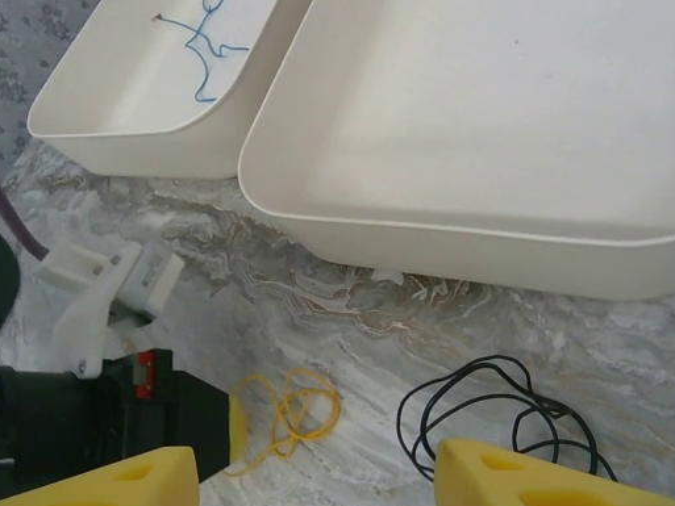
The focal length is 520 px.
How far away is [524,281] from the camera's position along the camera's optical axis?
0.259 metres

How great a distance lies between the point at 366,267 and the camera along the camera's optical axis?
0.314 m

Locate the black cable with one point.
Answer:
(482, 364)

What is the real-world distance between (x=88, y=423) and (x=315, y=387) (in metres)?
0.132

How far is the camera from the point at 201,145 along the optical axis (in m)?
0.372

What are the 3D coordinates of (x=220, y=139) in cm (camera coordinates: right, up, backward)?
(-8.5, 8.2, -37.1)

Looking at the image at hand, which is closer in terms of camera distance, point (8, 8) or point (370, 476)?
point (370, 476)

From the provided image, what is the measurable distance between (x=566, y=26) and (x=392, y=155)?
5.57 inches

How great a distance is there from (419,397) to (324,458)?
0.062m

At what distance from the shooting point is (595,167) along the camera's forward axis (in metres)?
0.296

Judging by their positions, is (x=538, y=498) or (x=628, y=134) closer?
(x=538, y=498)

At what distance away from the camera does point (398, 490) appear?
255 mm

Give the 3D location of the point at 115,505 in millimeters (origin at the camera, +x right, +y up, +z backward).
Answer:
(-30, -35, -67)

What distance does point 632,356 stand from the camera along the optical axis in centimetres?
24.5

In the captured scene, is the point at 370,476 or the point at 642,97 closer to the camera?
the point at 370,476

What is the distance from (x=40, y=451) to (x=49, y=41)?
0.692m

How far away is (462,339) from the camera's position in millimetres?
281

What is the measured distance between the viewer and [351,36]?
39.4 cm
